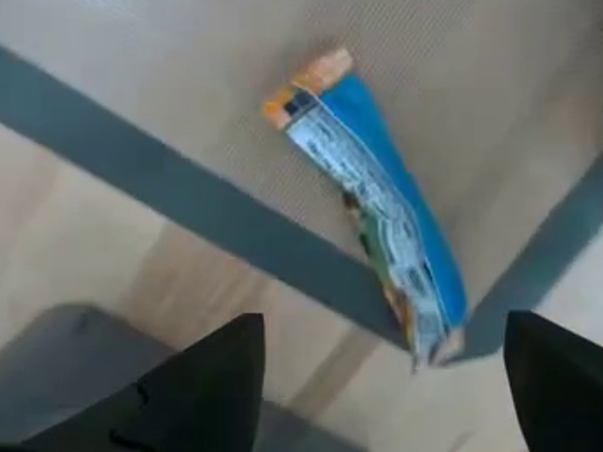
Q1. Estimate the distance between the camera and the blue bar at 377,222.
A1. ~8.3 in

Q2. For this image, determine the depth of the spot at pixel 125,291.
A2. ~9.5 in

Q3. How far into the scene is the spot at pixel 81,445, counting from the camera?
A3. ~2.4 in

Q4. Determine whether the spot at pixel 308,363 or the spot at pixel 482,30 is closer to the camera.
A4. the spot at pixel 482,30

Q5. How far away does the spot at pixel 14,331 sit from the point where this was shot?
A5. ~9.6 in

Q6. If you measured straight from the spot at pixel 308,363 to the blue bar at 377,222 with a ruler, what would you get?
A6. ~3.2 in

